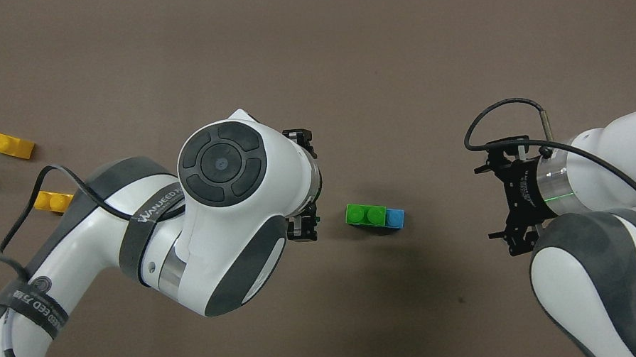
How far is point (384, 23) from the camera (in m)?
0.891
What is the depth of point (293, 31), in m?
0.889
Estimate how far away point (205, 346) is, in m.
0.824
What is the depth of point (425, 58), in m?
0.883
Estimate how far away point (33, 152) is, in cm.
86.1
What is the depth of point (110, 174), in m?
0.423
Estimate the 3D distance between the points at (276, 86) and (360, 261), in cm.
34.7
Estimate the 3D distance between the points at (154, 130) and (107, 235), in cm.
49.5
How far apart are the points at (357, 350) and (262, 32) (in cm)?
59.0
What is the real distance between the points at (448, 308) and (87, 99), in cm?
74.3
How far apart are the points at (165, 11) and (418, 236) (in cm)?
61.1
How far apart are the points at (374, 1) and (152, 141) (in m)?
0.472
